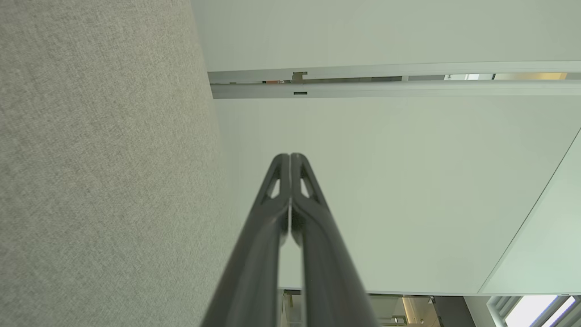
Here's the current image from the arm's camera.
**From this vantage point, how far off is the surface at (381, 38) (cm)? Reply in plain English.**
From where the picture was taken, the surface at (381, 38) is about 61.1 centimeters away.

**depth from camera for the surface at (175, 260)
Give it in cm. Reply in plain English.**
From where the picture was taken, the surface at (175, 260) is about 28.0 centimeters away.

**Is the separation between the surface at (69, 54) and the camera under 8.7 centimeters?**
Nope.

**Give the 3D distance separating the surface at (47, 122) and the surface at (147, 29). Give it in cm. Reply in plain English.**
A string stretched from the surface at (47, 122) to the surface at (147, 29) would measure 12.8 centimeters.

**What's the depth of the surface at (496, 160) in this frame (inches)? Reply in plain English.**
The camera sees the surface at (496, 160) at a depth of 31.1 inches.

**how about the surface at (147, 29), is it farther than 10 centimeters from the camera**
Yep.

